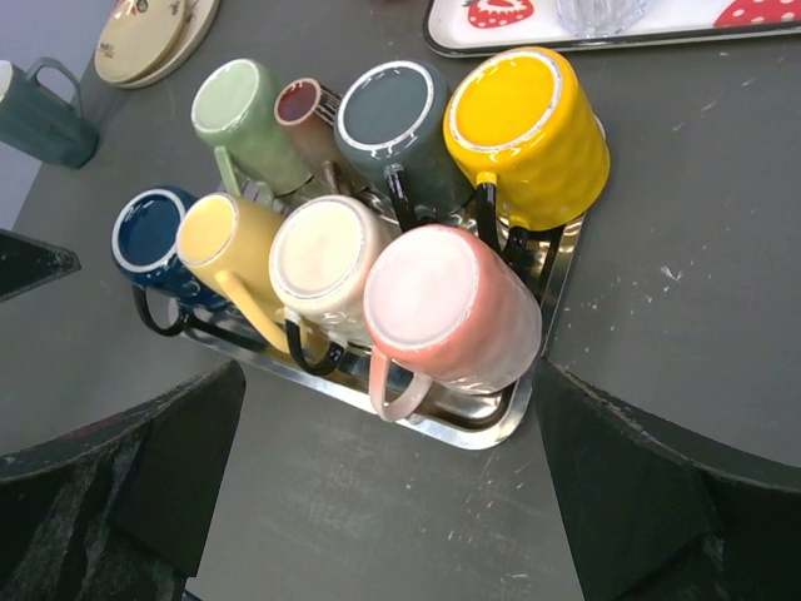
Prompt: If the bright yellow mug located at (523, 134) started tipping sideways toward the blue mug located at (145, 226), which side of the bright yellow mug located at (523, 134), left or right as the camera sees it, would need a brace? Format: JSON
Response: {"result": "left"}

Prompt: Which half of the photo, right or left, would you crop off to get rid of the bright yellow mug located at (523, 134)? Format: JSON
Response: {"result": "right"}

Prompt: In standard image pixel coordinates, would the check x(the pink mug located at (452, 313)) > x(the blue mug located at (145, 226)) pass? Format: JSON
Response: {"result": "yes"}

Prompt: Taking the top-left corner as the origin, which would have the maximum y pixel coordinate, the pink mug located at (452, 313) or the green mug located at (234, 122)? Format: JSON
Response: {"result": "the pink mug"}

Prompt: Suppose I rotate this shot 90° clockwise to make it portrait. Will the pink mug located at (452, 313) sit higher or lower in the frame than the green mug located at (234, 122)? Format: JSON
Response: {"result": "lower"}

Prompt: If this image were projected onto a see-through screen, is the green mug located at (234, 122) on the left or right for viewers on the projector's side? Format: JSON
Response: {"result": "left"}

